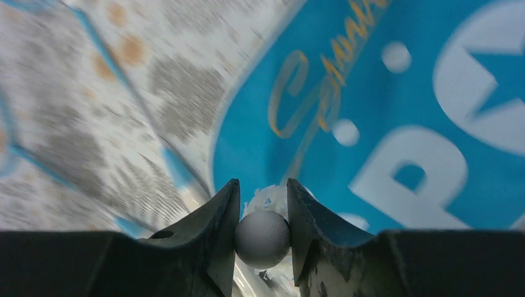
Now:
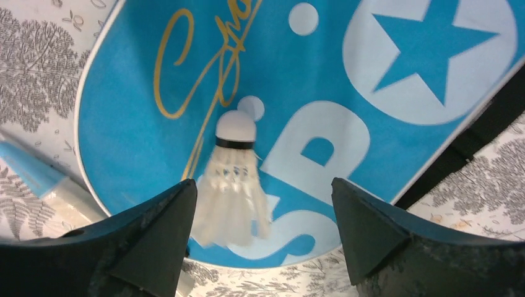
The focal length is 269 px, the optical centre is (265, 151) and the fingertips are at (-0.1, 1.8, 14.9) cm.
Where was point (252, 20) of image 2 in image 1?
[354, 63]
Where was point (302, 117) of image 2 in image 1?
[393, 140]
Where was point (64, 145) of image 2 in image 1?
[203, 157]
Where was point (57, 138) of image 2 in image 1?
[199, 151]
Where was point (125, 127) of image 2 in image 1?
[247, 143]
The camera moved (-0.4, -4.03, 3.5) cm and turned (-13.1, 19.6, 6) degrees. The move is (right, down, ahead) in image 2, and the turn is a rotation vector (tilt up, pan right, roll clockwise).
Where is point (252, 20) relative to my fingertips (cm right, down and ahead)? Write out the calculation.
In image 1: (354, 63)
Lens distortion: small
Corrected for the turn = (354, 63) rotated by (13.1, -19.6, -6) degrees = (250, -11)
Disparity in y = -11 - 20 = -31 px
Pixels from centre = -11 - 151 = -162 px
Depth = (focal length × move down - pixels from centre × move ahead) / disparity = (269 × (-4.03) - (-162) × 3.5) / (-31) = (-1084.07 - (-567)) / (-31) = -517.07 / (-31) = 16.7 cm
Right of the camera = (x - centre x) × depth / focal length = (252 - 265) × 16.7 / 269 = -0.8 cm
Down from the camera = (y - centre y) × depth / focal length = (20 - 151) × 16.7 / 269 = -8.1 cm
Offset = (right, down, depth) - fingertips = (-0.8, -8.1, 16.7) - (-0.1, 1.8, 14.9) = (-0.7, -9.9, 1.8) cm
Is that point where the fingertips would close? no
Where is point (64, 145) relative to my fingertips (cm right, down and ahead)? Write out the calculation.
In image 1: (203, 157)
Lens distortion: small
Corrected for the turn = (203, 157) rotated by (13.1, -19.6, -6) degrees = (88, 103)
Disparity in y = 103 - 145 = -42 px
Pixels from centre = 103 - 151 = -48 px
Depth = (focal length × move down - pixels from centre × move ahead) / disparity = (269 × (-4.03) - (-48) × 3.5) / (-42) = (-1084.07 - (-168)) / (-42) = -916.07 / (-42) = 21.8 cm
Right of the camera ≈ -16.5 cm
Down from the camera ≈ -0.5 cm
Offset = (right, down, depth) - fingertips = (-16.5, -0.5, 21.8) - (-0.1, 1.8, 14.9) = (-16.4, -2.3, 6.9) cm
Is that point where the fingertips would close? no
